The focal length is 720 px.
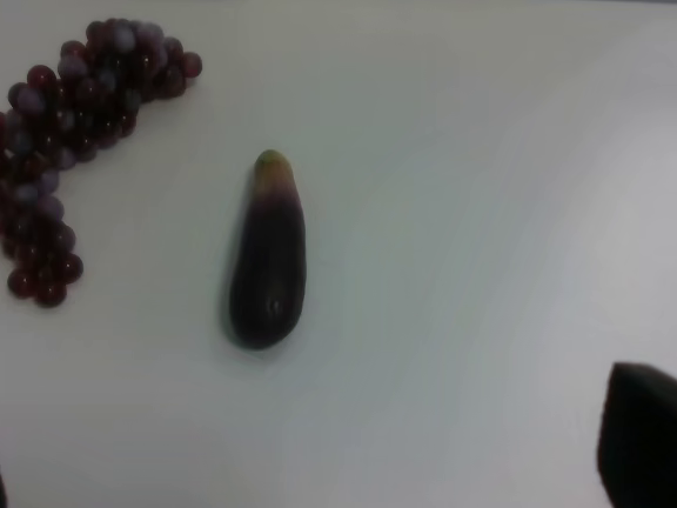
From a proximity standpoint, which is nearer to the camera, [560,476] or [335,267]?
[560,476]

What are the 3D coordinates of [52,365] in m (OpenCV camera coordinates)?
(-0.164, 0.064, 0.416)

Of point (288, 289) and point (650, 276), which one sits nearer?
point (288, 289)

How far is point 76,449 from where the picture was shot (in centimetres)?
38.6

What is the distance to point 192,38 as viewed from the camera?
596 millimetres

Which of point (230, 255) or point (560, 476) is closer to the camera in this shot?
point (560, 476)

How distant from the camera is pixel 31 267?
1.422ft

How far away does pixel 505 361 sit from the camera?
424 mm

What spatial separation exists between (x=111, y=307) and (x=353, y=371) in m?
0.152

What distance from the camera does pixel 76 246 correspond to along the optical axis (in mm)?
467

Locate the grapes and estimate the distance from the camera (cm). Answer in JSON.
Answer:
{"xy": [62, 140], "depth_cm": 48.3}

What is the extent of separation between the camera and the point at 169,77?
20.87 inches

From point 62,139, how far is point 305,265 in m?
0.186

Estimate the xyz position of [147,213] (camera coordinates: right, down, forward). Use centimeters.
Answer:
(-12.7, -2.7, 48.4)

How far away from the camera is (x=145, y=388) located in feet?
1.338

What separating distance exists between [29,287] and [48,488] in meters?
0.121

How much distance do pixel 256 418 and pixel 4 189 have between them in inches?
8.49

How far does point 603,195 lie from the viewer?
0.504 meters
